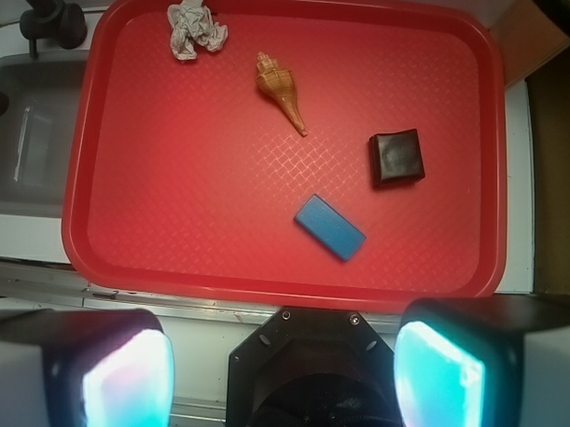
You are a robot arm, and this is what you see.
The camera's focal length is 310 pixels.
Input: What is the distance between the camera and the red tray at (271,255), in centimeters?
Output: 29.2 centimeters
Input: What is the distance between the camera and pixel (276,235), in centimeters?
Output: 29.4 centimeters
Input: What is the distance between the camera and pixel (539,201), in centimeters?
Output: 30.1 centimeters
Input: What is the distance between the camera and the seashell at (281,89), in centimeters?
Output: 28.9 centimeters
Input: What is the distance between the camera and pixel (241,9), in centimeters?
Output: 30.8 centimeters
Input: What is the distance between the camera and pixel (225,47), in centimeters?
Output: 30.8 centimeters
